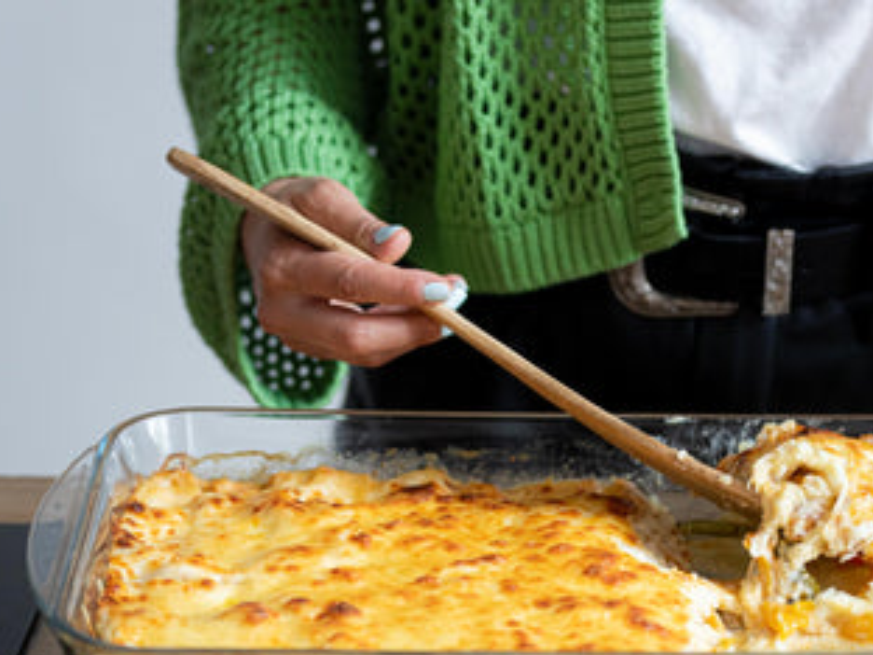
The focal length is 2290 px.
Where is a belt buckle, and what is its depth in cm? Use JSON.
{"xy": [695, 306], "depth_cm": 104.6}
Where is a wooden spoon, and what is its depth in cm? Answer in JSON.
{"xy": [493, 351], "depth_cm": 94.2}
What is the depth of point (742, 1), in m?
0.996
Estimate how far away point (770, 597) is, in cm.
90.4
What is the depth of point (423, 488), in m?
0.955
